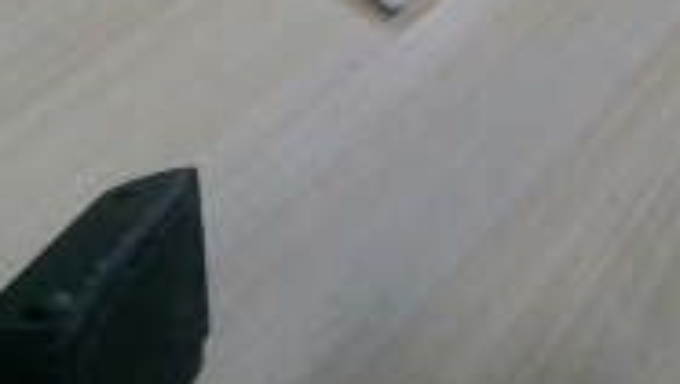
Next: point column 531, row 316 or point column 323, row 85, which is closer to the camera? Point column 531, row 316.
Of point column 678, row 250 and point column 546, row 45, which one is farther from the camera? Point column 546, row 45.
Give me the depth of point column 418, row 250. About 138 millimetres.
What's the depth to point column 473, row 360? About 128 millimetres.
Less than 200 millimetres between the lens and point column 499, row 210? Yes.
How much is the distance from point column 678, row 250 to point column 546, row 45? About 50 millimetres.
